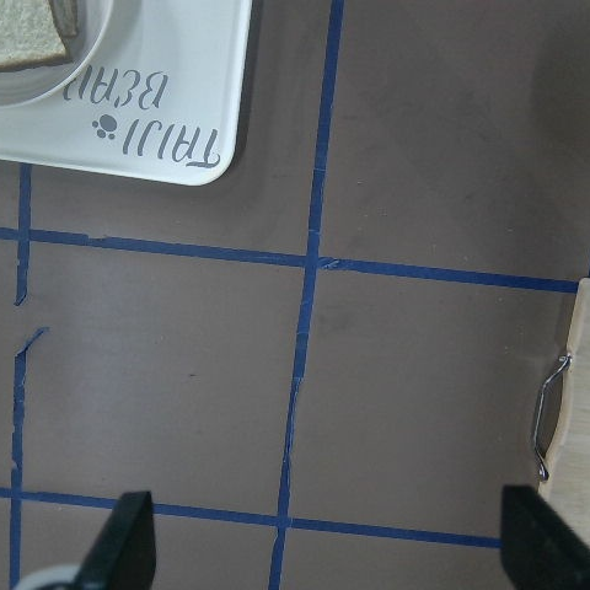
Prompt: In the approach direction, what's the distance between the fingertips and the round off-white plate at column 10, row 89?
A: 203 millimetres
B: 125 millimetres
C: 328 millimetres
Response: C

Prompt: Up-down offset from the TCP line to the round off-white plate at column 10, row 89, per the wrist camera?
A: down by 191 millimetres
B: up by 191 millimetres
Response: B

